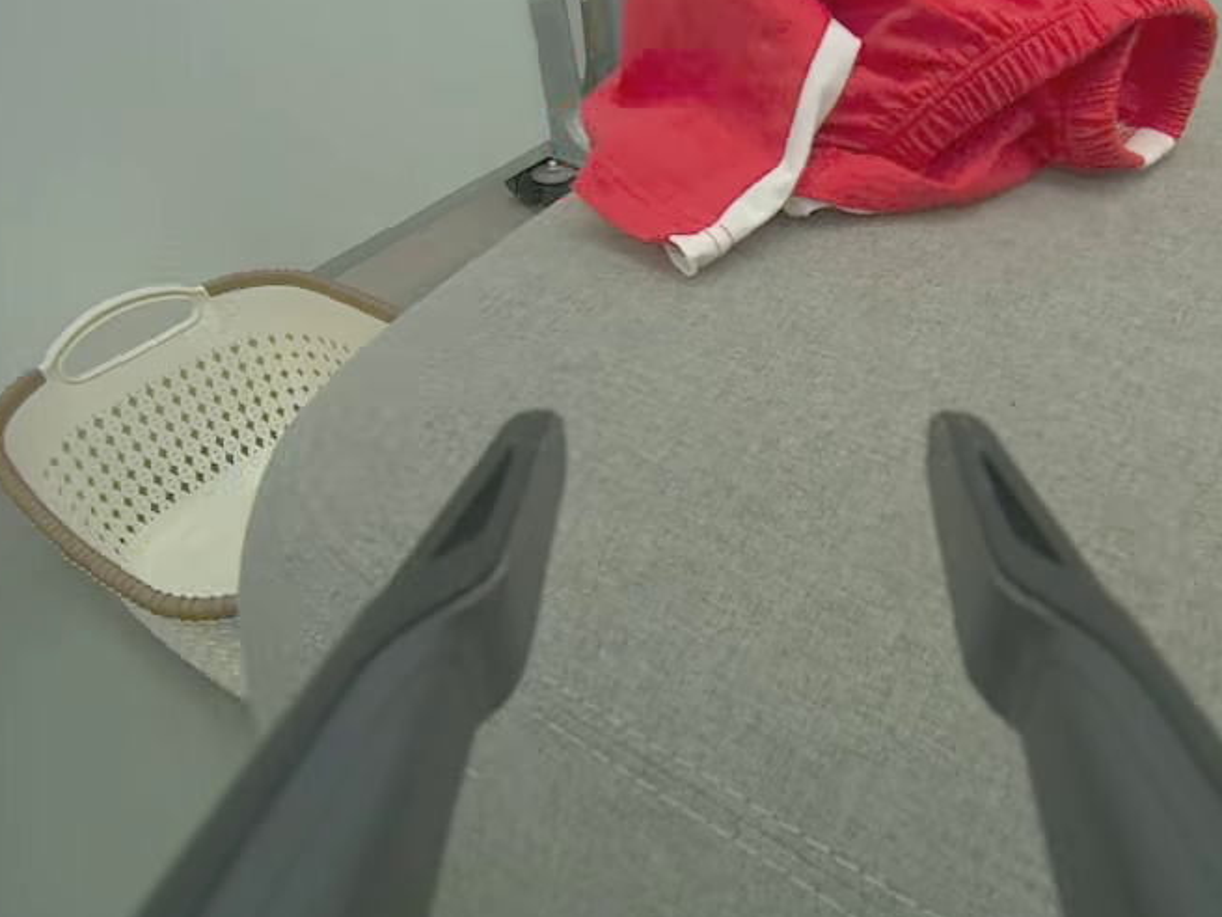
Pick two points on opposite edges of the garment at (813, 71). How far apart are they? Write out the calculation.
True size ≈ 19.9 cm
Endpoints: (622, 25), (1162, 156)
Size in the image = √((1162 − 622)² + (156 − 25)²) = 556 px
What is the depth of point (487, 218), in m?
0.98
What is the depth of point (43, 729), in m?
0.49
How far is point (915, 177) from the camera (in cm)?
29.8
